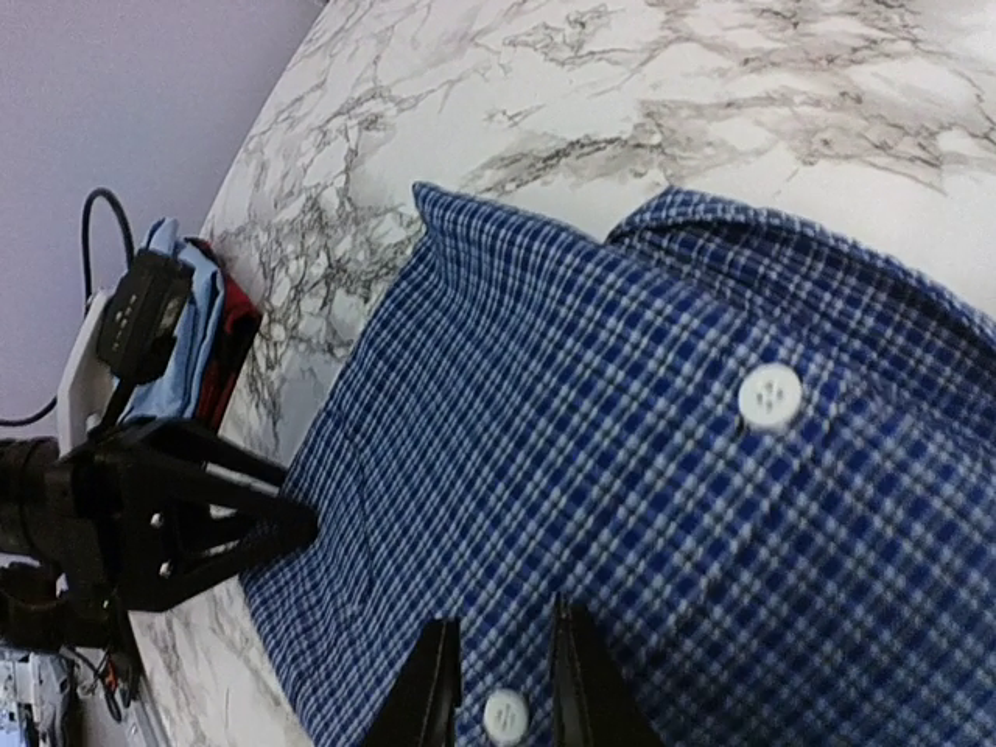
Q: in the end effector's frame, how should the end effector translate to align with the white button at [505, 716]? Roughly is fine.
3 mm to the right / 31 mm down
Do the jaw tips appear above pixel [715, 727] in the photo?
yes
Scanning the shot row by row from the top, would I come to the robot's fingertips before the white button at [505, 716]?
yes
